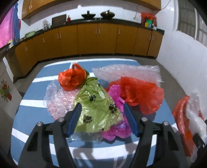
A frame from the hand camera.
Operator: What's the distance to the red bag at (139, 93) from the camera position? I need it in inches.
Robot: 6.0
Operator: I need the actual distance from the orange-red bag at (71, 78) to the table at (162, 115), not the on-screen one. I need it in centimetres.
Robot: 27.1
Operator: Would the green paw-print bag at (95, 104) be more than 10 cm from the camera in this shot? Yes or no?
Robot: yes
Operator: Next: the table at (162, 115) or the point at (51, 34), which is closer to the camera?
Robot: table at (162, 115)
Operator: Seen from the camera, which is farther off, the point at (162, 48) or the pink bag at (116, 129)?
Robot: point at (162, 48)
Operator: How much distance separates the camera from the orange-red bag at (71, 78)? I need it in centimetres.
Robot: 17.9
